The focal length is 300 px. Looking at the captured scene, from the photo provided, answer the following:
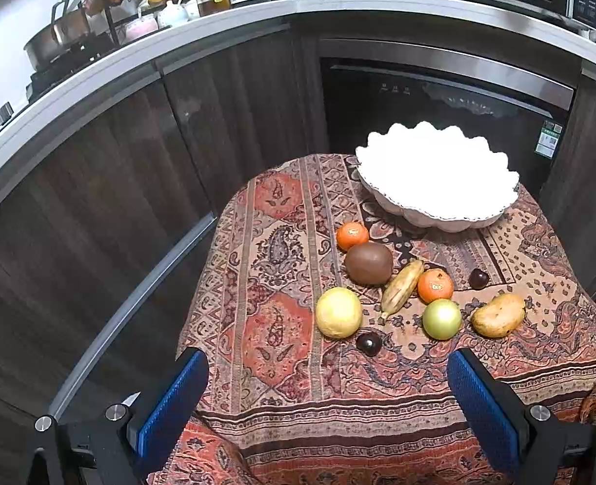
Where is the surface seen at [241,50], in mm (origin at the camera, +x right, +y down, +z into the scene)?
(-125, -396, 523)

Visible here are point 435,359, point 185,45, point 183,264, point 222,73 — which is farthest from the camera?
point 183,264

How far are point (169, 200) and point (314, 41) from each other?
0.51 metres

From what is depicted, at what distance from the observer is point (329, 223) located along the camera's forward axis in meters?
0.48

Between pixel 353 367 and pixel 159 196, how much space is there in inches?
17.23

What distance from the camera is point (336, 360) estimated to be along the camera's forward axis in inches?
12.88

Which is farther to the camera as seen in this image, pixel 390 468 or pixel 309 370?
pixel 309 370

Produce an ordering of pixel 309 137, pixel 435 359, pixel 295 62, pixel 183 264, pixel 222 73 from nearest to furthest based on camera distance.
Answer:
pixel 435 359
pixel 222 73
pixel 183 264
pixel 295 62
pixel 309 137

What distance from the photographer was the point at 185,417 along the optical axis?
0.280 ft

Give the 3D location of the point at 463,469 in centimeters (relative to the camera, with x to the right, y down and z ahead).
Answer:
(16.6, 23.3, 20.9)

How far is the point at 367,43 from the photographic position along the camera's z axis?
0.56m

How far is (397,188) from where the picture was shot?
504mm

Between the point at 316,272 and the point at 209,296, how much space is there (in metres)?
0.16

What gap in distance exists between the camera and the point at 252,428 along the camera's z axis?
0.28 meters

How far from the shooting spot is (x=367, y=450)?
9.77 inches

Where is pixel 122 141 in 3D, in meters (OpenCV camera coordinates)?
(-0.285, -0.166, 0.406)

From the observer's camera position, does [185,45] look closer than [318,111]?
Yes

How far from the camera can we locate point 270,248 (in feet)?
1.52

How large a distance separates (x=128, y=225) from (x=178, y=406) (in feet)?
1.57

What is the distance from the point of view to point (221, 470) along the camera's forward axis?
223 mm

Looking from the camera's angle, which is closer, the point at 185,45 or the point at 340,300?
the point at 340,300

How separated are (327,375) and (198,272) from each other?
1.426 feet

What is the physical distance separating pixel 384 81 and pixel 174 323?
2.407 ft
